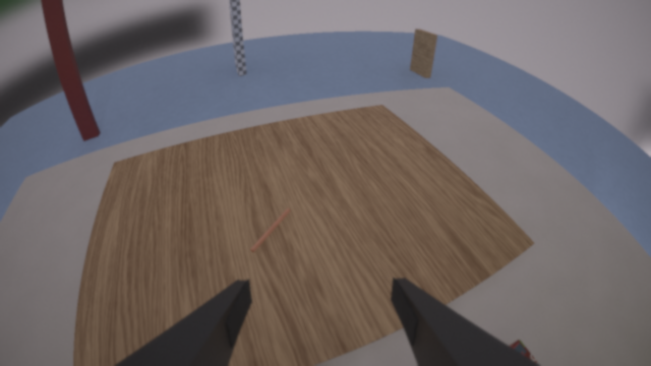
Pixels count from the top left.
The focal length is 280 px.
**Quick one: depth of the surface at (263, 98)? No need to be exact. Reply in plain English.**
Close to 199 centimetres.

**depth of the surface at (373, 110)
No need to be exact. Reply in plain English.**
About 43 centimetres.

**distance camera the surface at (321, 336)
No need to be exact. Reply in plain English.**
17 centimetres from the camera.

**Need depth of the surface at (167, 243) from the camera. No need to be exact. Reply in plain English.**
About 22 centimetres from the camera.

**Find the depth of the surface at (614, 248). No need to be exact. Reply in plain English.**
20 centimetres.

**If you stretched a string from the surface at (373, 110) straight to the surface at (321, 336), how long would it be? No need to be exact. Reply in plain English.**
I get 35 centimetres.

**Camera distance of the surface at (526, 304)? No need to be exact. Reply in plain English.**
The surface at (526, 304) sits about 18 centimetres away.

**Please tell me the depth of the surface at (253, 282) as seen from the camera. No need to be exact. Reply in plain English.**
Approximately 20 centimetres.

